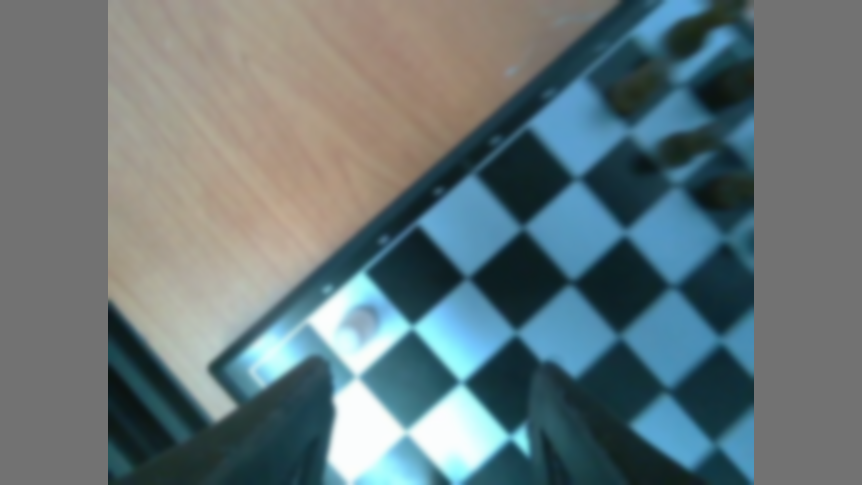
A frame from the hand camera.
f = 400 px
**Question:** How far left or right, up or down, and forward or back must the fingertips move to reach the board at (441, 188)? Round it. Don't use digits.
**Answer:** Right zero centimetres; up two centimetres; forward nine centimetres

